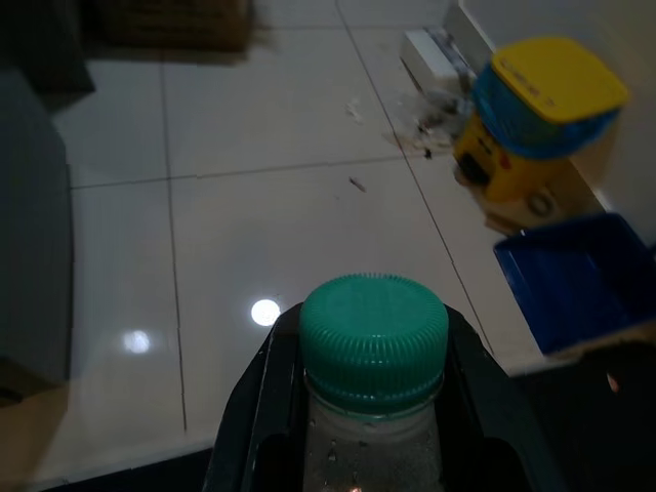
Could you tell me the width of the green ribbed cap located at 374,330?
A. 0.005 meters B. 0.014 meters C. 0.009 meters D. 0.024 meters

D

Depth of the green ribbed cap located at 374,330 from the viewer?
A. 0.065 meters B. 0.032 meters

A

